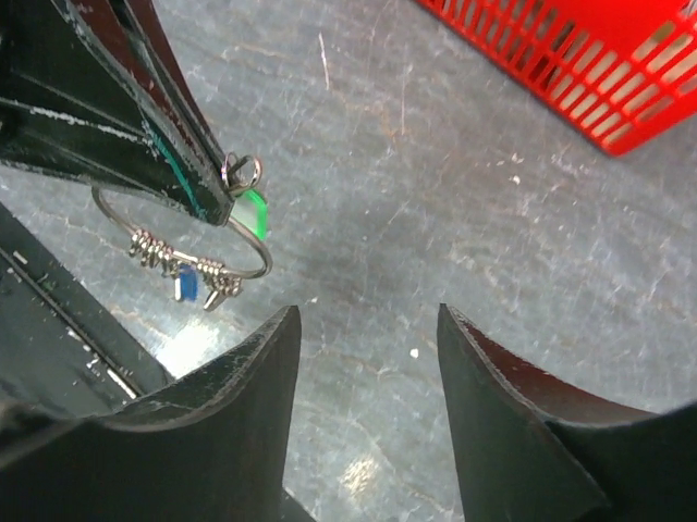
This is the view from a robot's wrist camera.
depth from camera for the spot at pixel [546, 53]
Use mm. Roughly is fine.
Approx. 427 millimetres

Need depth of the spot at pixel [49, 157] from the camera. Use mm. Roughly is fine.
Approx. 163 millimetres

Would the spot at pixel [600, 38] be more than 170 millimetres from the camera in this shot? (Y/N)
Y

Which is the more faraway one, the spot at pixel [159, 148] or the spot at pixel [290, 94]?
The spot at pixel [290, 94]

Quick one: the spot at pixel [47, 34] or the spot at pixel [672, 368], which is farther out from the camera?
The spot at pixel [672, 368]

